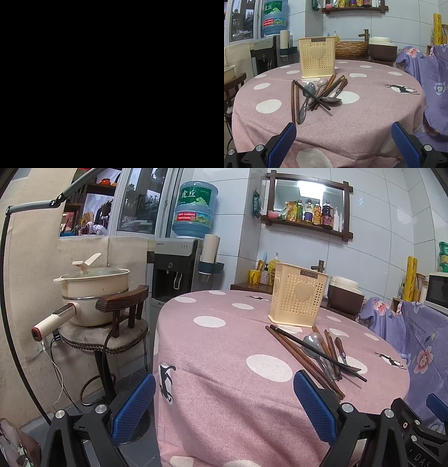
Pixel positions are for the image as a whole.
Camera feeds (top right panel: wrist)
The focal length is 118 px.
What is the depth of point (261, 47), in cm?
84.3
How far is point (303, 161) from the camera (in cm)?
14.9
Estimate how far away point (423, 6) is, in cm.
87.8
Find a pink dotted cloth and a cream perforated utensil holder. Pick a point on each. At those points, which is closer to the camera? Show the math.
Pink dotted cloth: at (362, 111), depth ≈ 22.5 cm
Cream perforated utensil holder: at (317, 57), depth ≈ 41.7 cm
Depths: 22.5 < 41.7
Closer: pink dotted cloth
